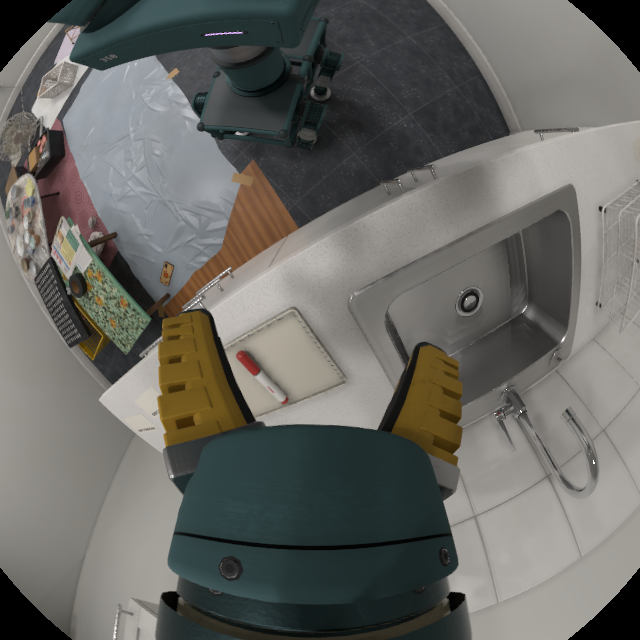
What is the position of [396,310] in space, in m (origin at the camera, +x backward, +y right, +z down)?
(-0.563, 0.183, -0.023)

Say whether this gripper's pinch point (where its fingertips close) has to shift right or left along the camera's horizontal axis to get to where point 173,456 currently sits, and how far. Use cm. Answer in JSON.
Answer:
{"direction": "left", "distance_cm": 3.0}

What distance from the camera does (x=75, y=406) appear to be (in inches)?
50.23

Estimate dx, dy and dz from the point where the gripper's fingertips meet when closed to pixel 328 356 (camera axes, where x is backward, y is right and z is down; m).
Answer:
(-0.281, 0.017, 0.042)

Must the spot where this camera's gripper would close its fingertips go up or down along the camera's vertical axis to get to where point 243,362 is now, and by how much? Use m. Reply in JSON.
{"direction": "down", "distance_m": 0.053}

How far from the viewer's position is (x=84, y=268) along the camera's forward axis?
2.809 ft

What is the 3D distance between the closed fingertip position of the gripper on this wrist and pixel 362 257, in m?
0.244

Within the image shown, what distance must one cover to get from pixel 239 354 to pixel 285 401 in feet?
0.429

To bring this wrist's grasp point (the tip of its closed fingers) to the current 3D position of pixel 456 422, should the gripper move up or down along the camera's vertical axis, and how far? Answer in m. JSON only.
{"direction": "down", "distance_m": 0.019}

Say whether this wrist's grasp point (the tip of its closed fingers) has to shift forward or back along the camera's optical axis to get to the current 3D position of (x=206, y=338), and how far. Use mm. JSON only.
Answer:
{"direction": "back", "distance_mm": 30}

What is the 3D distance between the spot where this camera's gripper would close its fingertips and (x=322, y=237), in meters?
0.250

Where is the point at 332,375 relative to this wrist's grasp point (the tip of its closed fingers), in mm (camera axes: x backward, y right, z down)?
(-313, 26, 82)

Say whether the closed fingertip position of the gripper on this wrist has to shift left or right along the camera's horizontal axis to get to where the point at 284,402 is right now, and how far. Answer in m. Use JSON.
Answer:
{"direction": "left", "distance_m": 0.064}

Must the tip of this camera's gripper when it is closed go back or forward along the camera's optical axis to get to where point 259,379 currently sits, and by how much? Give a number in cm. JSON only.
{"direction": "forward", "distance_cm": 29.2}

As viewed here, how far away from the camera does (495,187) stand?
0.266 meters

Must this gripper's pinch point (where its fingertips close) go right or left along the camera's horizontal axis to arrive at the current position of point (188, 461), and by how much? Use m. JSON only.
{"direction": "left", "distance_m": 0.027}

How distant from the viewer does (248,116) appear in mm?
510

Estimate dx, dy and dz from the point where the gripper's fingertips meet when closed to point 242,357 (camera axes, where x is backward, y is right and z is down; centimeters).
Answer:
(-26.9, -12.5, 4.4)
